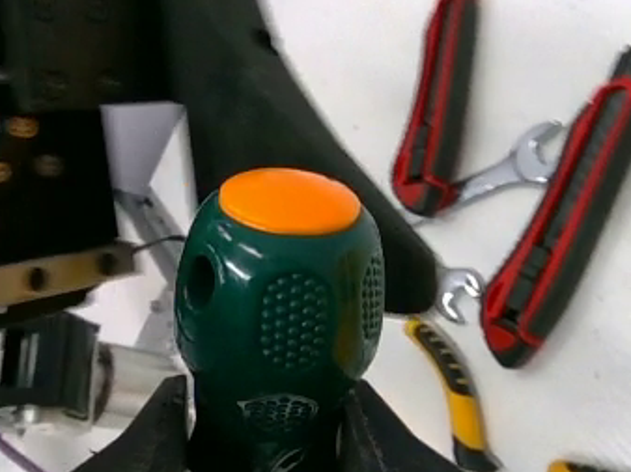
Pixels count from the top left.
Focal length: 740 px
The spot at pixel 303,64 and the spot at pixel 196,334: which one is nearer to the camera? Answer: spot at pixel 196,334
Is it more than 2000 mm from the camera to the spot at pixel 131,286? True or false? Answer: False
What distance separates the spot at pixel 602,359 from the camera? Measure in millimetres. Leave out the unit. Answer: 335
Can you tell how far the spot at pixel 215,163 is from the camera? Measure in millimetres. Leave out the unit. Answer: 184
